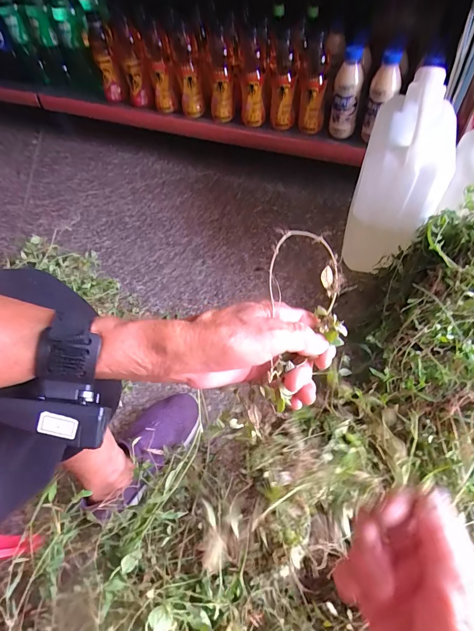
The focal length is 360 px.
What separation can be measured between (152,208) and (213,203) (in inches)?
6.84

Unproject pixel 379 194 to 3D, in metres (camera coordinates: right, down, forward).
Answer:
(0.279, -0.236, 0.708)

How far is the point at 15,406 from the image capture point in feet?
0.796

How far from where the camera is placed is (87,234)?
100.0 cm

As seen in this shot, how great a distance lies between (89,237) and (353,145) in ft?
2.490

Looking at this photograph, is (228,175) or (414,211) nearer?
(414,211)

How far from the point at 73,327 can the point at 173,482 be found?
16.66 inches

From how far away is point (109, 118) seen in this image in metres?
1.151

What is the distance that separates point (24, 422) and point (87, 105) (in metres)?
1.203

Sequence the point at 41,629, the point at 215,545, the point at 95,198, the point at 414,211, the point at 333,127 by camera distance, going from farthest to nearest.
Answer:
the point at 95,198, the point at 333,127, the point at 414,211, the point at 215,545, the point at 41,629

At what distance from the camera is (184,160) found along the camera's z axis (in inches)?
45.05

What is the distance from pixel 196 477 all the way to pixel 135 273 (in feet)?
1.673

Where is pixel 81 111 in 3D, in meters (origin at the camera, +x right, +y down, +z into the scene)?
(-0.511, -0.668, 1.189)

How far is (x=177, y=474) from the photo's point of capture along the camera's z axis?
574mm

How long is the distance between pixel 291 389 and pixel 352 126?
0.899 meters

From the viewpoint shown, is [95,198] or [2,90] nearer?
[95,198]

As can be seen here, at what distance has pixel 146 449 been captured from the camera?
55.7 cm

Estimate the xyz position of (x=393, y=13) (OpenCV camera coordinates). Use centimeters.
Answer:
(39.4, -76.1, 91.4)

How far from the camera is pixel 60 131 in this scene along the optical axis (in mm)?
1238

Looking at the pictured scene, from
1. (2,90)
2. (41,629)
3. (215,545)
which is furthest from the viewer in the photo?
(2,90)

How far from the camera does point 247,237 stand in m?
0.962

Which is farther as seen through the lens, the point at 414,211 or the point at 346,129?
the point at 346,129

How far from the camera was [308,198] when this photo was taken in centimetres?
103.5
